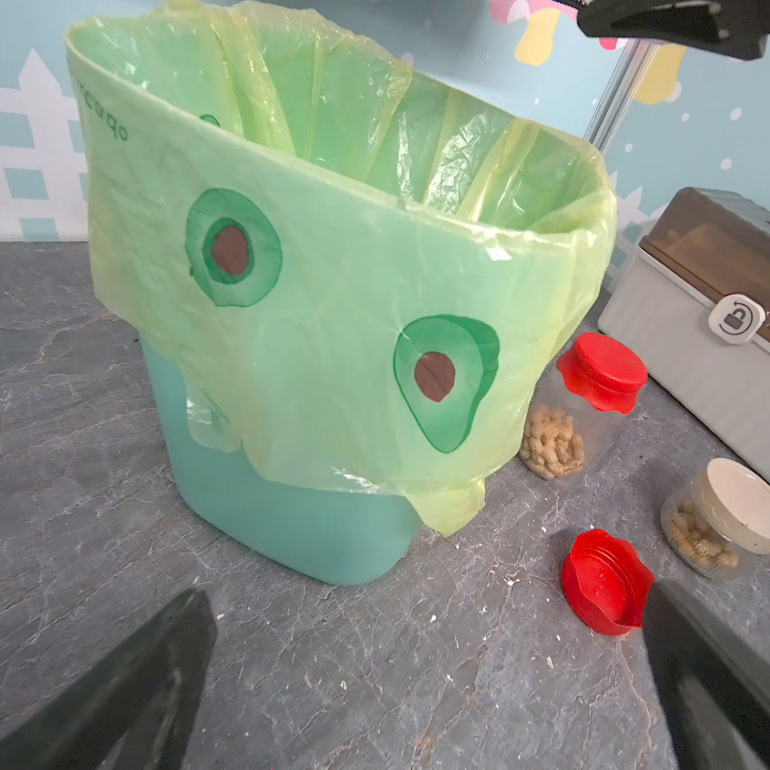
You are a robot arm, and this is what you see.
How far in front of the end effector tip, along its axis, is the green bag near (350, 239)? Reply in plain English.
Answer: The axial distance from the jaws to the green bag near (350, 239) is 6.6 centimeters.
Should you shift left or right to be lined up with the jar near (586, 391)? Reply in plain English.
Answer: The side of the gripper that the jar near (586, 391) is on is the right.
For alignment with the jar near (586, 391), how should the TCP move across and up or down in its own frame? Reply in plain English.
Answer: Aligning the claw with the jar near (586, 391) in gripper coordinates takes 13.5 centimeters to the right and 8.5 centimeters down.
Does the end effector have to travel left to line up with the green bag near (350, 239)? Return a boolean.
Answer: true
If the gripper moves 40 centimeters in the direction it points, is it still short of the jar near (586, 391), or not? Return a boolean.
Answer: false
